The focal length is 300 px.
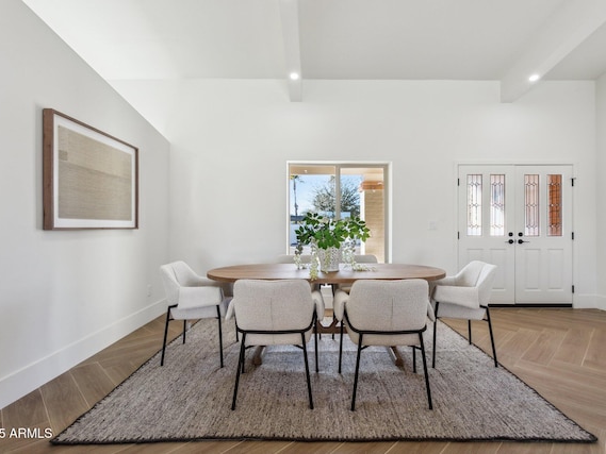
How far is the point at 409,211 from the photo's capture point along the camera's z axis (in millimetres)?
4088

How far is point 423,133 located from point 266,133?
7.08 ft

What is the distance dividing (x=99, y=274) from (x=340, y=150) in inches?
121

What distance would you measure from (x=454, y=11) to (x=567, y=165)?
2794mm

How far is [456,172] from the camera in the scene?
405 centimetres

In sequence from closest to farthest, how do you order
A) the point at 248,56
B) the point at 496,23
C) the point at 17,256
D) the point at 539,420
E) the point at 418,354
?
the point at 539,420
the point at 17,256
the point at 418,354
the point at 496,23
the point at 248,56

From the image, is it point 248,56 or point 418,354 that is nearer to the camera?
point 418,354

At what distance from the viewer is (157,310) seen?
12.1 ft

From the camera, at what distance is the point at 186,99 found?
4167 millimetres

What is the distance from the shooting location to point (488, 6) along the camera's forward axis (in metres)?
2.74

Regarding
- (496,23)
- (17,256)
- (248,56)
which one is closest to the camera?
(17,256)

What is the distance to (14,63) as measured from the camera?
6.45ft

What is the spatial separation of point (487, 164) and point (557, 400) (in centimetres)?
313

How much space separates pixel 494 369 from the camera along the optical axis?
220cm

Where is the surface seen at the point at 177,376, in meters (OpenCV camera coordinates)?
(-0.90, 1.08, 2.20)

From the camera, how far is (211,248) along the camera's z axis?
13.6ft

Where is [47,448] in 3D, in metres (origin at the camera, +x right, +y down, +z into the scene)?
(-1.24, 1.08, 1.53)

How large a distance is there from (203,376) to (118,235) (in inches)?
67.5

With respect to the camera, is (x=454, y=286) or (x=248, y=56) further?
(x=248, y=56)

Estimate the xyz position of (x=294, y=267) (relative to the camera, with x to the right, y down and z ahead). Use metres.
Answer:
(-0.07, 0.36, 2.70)

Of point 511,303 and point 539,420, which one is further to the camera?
point 511,303

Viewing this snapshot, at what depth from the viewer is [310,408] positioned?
5.78ft

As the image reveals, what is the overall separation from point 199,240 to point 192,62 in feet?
7.37
